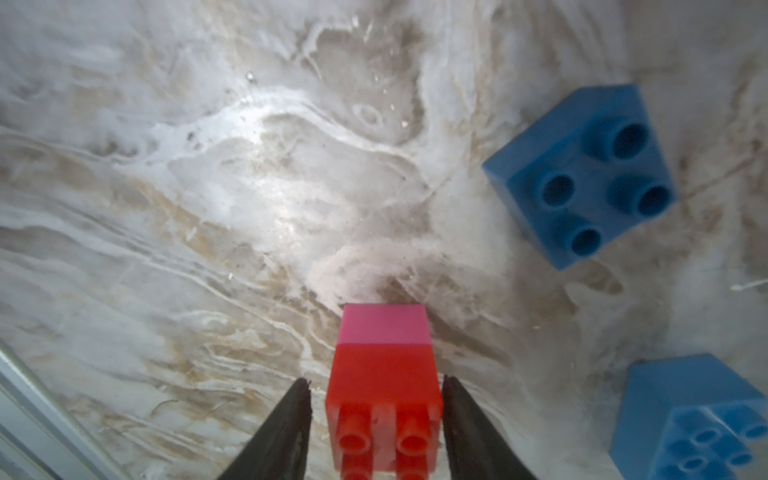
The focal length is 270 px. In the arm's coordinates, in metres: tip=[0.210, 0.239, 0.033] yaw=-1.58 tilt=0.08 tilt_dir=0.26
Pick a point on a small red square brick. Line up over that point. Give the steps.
Small red square brick: pixel (384, 399)
Going straight down, the gripper lands at: (379, 391)
Gap right in the picture ≈ 0.002 m
Gap up in the picture ≈ 0.016 m, ignoring height (the point only appears below the landing spot because of the viewpoint)
Picture right, in the arm's axes = (cos(yaw), sin(yaw)) = (cos(-1.58), sin(-1.58)) = (-0.009, -1.000)
Picture up, in the arm's axes = (-sin(yaw), cos(yaw)) = (1.000, -0.009)
Move = gap right × picture right + gap up × picture up = 0.002 × (-0.009, -1.000) + 0.016 × (1.000, -0.009) = (0.016, -0.002) m
New position = tip + move = (0.210, 0.239) + (0.016, -0.002) = (0.226, 0.237) m
Length of the move = √(0.016² + (-0.002)²) = 0.016 m
Lined up to begin with (within 0.02 m)? 0.016 < 0.02, so yes
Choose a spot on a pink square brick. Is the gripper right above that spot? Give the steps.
Pink square brick: pixel (384, 324)
Going straight down, the gripper lands at: (379, 391)
Gap right in the picture ≈ 0.002 m
Gap up in the picture ≈ 0.019 m
Picture right, in the arm's axes = (cos(yaw), sin(yaw)) = (cos(-1.58), sin(-1.58)) = (-0.009, -1.000)
Picture up, in the arm's axes = (-sin(yaw), cos(yaw)) = (1.000, -0.009)
Move = gap right × picture right + gap up × picture up = 0.002 × (-0.009, -1.000) + 0.019 × (1.000, -0.009) = (0.019, -0.002) m
New position = tip + move = (0.210, 0.239) + (0.019, -0.002) = (0.229, 0.237) m
Length of the move = √(0.019² + (-0.002)²) = 0.019 m
Lined up (within 0.02 m)? 0.019 < 0.02, so yes
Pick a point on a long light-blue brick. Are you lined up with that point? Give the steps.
Long light-blue brick: pixel (698, 419)
Going straight down, the gripper lands at: (379, 391)
Gap right in the picture ≈ 0.115 m
Gap up in the picture ≈ -0.011 m
Picture right, in the arm's axes = (cos(yaw), sin(yaw)) = (cos(-1.58), sin(-1.58)) = (-0.009, -1.000)
Picture up, in the arm's axes = (-sin(yaw), cos(yaw)) = (1.000, -0.009)
Move = gap right × picture right + gap up × picture up = 0.115 × (-0.009, -1.000) + (-0.011) × (1.000, -0.009) = (-0.012, -0.115) m
New position = tip + move = (0.210, 0.239) + (-0.012, -0.115) = (0.198, 0.124) m
Length of the move = √((-0.012)² + (-0.115)²) = 0.116 m
Lined up (within 0.02 m)? 0.116 ≥ 0.02, so no
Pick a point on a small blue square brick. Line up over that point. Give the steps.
Small blue square brick: pixel (582, 178)
Going straight down, the gripper lands at: (379, 391)
Gap right in the picture ≈ 0.048 m
Gap up in the picture ≈ 0.070 m
Picture right, in the arm's axes = (cos(yaw), sin(yaw)) = (cos(-1.58), sin(-1.58)) = (-0.009, -1.000)
Picture up, in the arm's axes = (-sin(yaw), cos(yaw)) = (1.000, -0.009)
Move = gap right × picture right + gap up × picture up = 0.048 × (-0.009, -1.000) + 0.070 × (1.000, -0.009) = (0.070, -0.049) m
New position = tip + move = (0.210, 0.239) + (0.070, -0.049) = (0.280, 0.190) m
Length of the move = √(0.070² + (-0.049)²) = 0.085 m
Lined up to begin with (within 0.02 m)? 0.085 ≥ 0.02, so no
